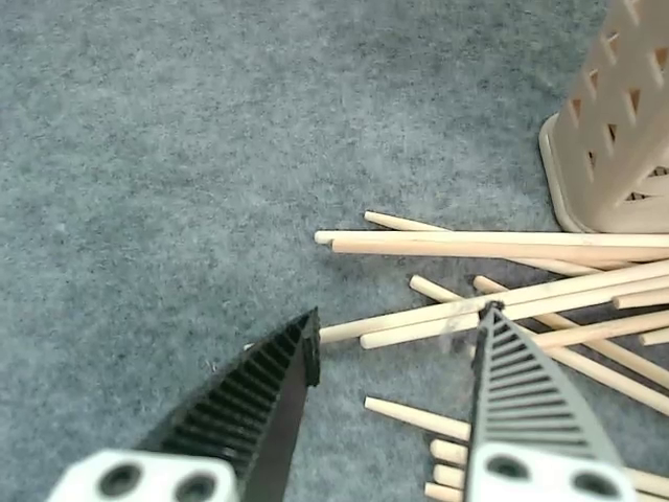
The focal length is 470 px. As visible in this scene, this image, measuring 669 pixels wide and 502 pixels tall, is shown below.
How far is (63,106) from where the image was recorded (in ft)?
0.809

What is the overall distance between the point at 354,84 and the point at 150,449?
206mm

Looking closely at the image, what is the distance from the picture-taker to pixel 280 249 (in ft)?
0.662

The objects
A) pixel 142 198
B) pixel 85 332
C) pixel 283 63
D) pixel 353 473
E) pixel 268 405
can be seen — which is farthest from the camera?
pixel 283 63

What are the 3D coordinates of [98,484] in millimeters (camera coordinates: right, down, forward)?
(-35, 35, 71)

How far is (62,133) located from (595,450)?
258 millimetres

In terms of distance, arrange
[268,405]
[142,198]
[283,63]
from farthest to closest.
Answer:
[283,63] → [142,198] → [268,405]

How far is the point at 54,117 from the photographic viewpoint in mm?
243

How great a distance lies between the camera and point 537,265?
186mm

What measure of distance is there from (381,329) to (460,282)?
0.132 ft

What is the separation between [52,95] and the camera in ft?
0.820

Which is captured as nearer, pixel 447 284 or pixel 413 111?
pixel 447 284

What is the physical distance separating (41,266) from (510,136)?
218 millimetres

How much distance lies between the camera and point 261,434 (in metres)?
0.088

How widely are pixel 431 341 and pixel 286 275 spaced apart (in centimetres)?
6.4

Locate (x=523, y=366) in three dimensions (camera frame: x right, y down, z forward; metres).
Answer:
(0.038, 0.023, 0.096)

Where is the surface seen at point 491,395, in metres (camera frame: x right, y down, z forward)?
(0.029, 0.026, 0.088)

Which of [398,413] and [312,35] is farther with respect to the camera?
[312,35]

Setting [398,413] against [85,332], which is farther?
[85,332]

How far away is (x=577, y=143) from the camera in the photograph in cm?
18.7

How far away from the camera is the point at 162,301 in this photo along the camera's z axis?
0.637 ft

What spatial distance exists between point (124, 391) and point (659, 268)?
0.206 metres

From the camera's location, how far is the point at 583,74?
0.604 feet
